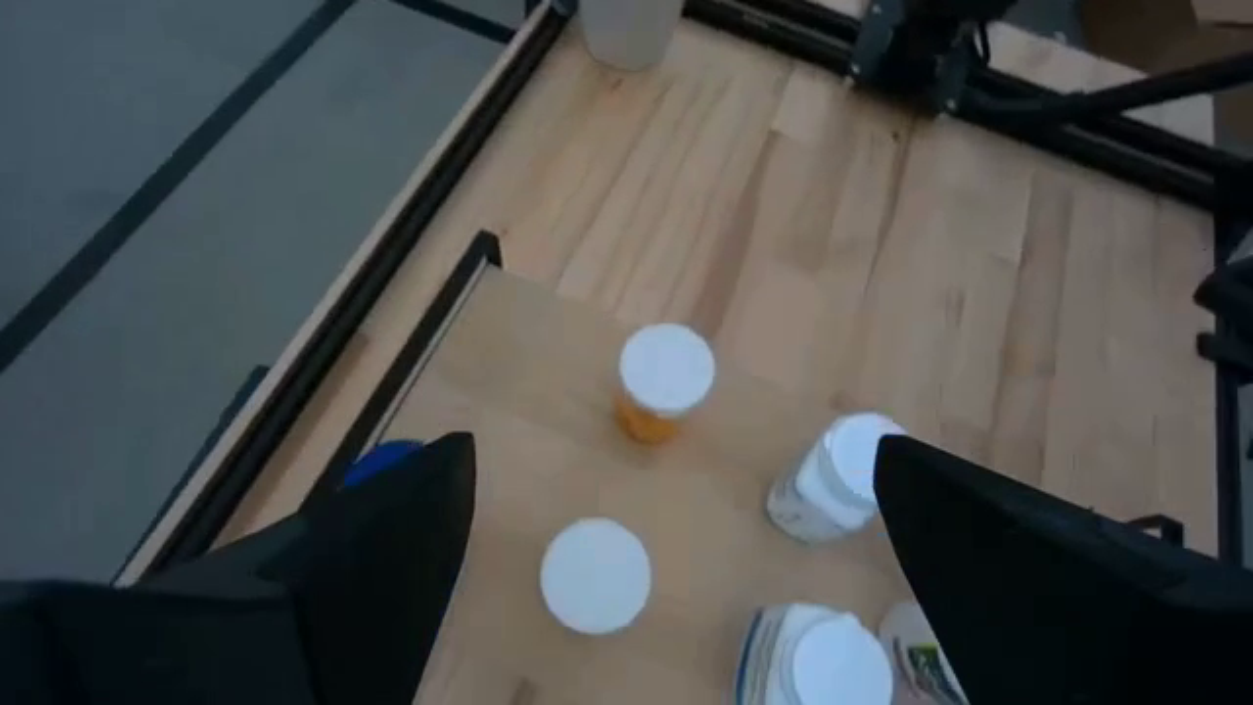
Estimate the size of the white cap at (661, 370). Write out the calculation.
True size ≈ 4.5 cm
Edges: (619, 370), (713, 370)
Apparent size = 713 - 619 = 94 px
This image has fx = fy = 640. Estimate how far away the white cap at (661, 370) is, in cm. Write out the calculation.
Depth = focal length × true size / apparent size = 640 × 4.5 / 94 = 30.6 cm
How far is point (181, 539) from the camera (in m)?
0.41
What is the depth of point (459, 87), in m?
1.77
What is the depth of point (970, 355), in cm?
57.4
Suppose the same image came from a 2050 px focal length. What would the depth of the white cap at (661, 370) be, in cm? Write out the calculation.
Depth = focal length × true size / apparent size = 2050 × 4.5 / 94 = 98.1 cm
